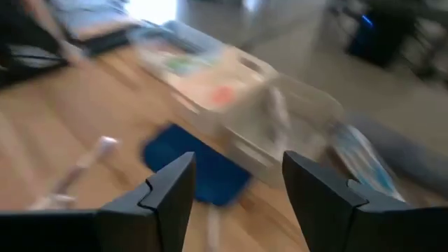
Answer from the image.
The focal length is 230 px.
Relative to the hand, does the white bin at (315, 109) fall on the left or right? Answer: right
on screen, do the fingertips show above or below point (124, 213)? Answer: above
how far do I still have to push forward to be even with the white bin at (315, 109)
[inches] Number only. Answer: 13.4
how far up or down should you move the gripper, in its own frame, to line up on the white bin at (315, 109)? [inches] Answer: down 3.0
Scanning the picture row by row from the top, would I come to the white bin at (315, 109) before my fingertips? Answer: yes
